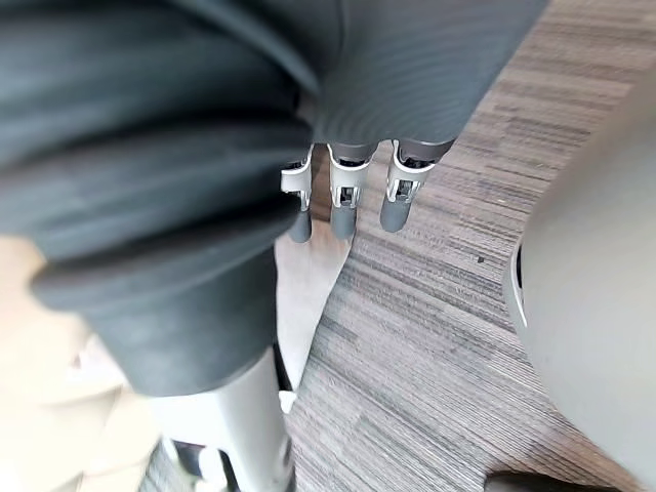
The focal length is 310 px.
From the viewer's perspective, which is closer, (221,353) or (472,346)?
(221,353)

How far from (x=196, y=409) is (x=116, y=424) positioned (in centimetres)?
72.4

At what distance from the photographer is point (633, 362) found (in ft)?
0.272

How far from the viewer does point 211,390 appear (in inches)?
2.40

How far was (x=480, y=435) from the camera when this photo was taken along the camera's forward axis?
0.459 m

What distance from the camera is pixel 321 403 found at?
1.917 feet

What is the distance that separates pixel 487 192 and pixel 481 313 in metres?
0.194

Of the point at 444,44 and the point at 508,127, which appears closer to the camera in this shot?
the point at 444,44

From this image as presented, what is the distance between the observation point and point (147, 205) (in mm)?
45

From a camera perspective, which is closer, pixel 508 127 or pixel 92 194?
pixel 92 194

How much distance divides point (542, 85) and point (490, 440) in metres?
0.552

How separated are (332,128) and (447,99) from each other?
3.0 centimetres

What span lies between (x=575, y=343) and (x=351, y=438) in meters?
0.537

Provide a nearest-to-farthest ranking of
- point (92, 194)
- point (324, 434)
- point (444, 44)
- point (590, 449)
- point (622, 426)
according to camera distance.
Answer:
point (92, 194)
point (444, 44)
point (622, 426)
point (590, 449)
point (324, 434)

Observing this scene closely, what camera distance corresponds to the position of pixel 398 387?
1.713ft

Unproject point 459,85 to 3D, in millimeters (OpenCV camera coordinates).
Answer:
(34, -42, 75)

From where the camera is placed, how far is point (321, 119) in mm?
78

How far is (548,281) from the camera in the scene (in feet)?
0.342

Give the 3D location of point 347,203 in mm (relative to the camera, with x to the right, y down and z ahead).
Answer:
(15, -31, 170)

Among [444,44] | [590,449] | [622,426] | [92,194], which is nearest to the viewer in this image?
[92,194]

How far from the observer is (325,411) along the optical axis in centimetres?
57.8

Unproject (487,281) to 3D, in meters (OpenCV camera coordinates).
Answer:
(0.260, 0.035, 0.483)

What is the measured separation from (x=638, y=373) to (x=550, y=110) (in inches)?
21.45
